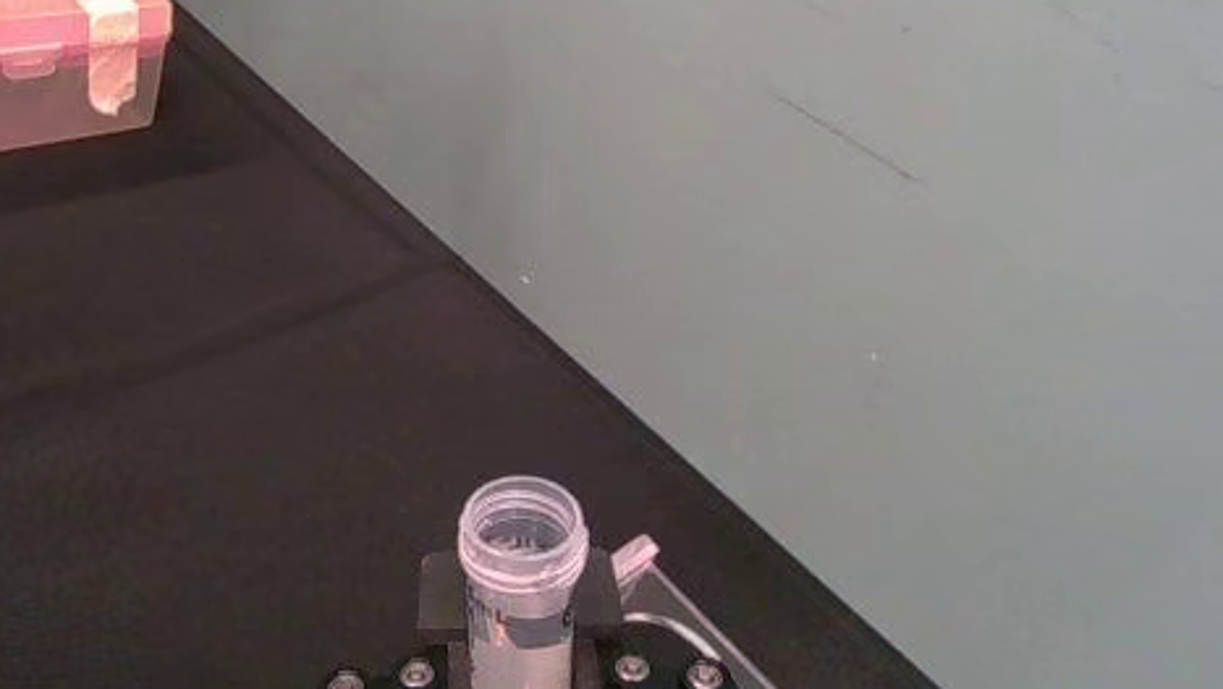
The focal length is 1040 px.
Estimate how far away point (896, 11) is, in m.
0.612
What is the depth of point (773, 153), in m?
0.694
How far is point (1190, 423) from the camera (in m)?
0.558
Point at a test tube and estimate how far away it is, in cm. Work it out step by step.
Location: (530, 627)
Edge pixels: (470, 635), (572, 635)
Size in pixels = 572 - 470 = 102 px
True size ≈ 1.4 cm
Depth = focal length * true size / size in pixels = 1040 * 1.4 / 102 = 14.3 cm
